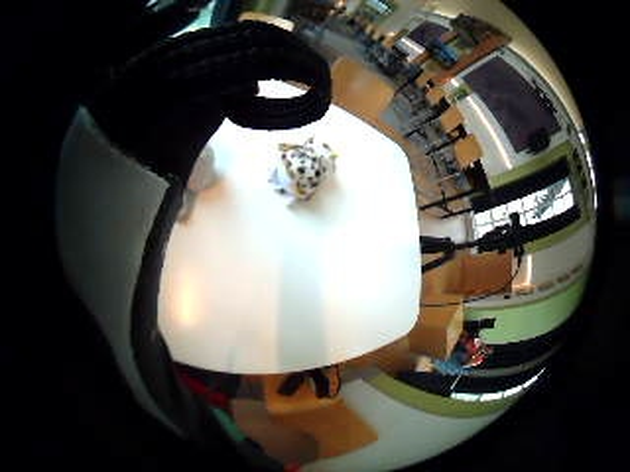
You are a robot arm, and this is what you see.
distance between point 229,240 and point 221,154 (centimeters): 18.9
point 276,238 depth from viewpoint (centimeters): 28.0
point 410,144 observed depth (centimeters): 204.1
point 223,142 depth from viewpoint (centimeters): 26.6
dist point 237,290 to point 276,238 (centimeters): 12.1
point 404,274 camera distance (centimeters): 40.9
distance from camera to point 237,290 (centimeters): 23.1
